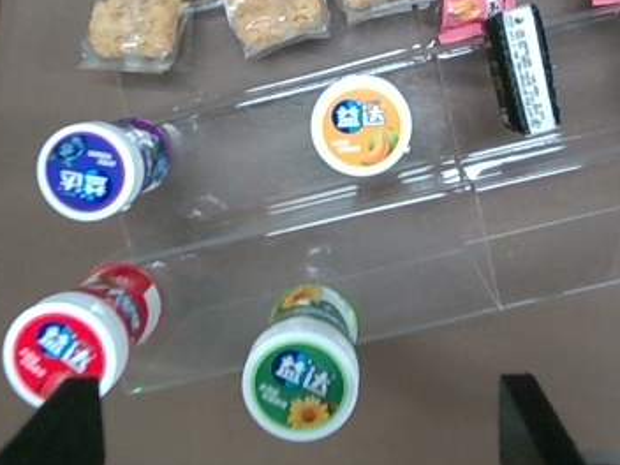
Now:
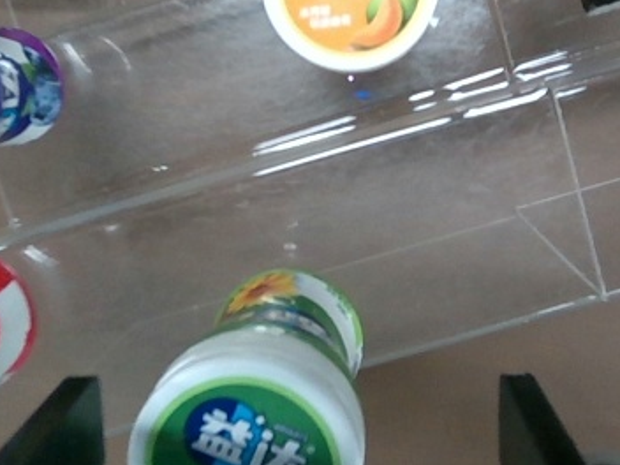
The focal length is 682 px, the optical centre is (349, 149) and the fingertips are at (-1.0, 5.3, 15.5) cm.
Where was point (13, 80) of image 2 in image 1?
[149, 160]
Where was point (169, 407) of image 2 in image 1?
[264, 354]
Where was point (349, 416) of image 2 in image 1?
[351, 362]
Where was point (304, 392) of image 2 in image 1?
[330, 349]
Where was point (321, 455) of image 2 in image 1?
[338, 380]
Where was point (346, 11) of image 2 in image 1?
[357, 144]
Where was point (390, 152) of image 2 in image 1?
[378, 218]
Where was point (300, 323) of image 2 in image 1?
[325, 315]
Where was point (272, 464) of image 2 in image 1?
[314, 383]
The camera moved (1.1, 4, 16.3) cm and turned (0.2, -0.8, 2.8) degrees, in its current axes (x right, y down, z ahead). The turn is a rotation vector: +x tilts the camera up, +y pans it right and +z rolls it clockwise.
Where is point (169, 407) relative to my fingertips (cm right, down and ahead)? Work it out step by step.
Match in image 1: (264, 354)
Lens distortion: small
Corrected for the turn = (264, 354) rotated by (-0.2, 0.8, -2.8) degrees = (284, 360)
Parallax in x = 284 - 169 = 115 px
Pixels from centre = 284 - 349 = -65 px
Depth = (focal length * move right - pixels from centre * move ahead) / parallax = (682 * 1.1 - (-65) * 16.3) / 115 = (750.2 - (-1059.5)) / 115 = 1809.7 / 115 = 15.7 cm
Right of the camera = (x - centre x) * depth / focal length = (169 - 349) * 15.7 / 682 = -4.1 cm
Down from the camera = (y - centre y) * depth / focal length = (407 - 149) * 15.7 / 682 = 5.9 cm
Offset = (right, down, depth) - fingertips = (-4.1, 5.9, 15.7) - (-1.0, 5.3, 15.5) = (-3.1, 0.6, 0.2) cm
Between the fingers? maybe
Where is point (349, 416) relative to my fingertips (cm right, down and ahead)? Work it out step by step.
Match in image 1: (351, 362)
Lens distortion: small
Corrected for the turn = (351, 362) rotated by (-0.2, 0.8, -2.8) degrees = (371, 364)
Parallax in y = 364 - 416 = -52 px
Pixels from centre = 364 - 149 = 215 px
Depth = (focal length * move down - pixels from centre * move ahead) / parallax = (682 * 4 - 215 * 16.3) / (-52) = (2728 - 3504.5) / (-52) = -776.5 / (-52) = 14.9 cm
Right of the camera = (x - centre x) * depth / focal length = (349 - 349) * 14.9 / 682 = 0.0 cm
Down from the camera = (y - centre y) * depth / focal length = (416 - 149) * 14.9 / 682 = 5.8 cm
Offset = (right, down, depth) - fingertips = (0.0, 5.8, 14.9) - (-1.0, 5.3, 15.5) = (1.0, 0.5, -0.6) cm
Between the fingers? yes
